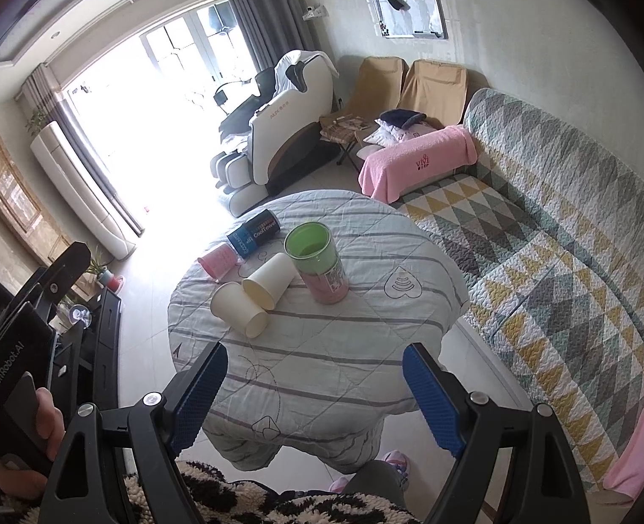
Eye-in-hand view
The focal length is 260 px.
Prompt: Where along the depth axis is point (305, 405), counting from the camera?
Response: Roughly 327 mm.

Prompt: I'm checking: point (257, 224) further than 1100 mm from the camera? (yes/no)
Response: No.

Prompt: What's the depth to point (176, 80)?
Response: Roughly 1912 mm.

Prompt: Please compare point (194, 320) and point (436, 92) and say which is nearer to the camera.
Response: Point (194, 320).

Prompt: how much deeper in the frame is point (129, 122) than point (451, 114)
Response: Roughly 808 mm.

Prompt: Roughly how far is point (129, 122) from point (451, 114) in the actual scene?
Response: Roughly 3019 mm.

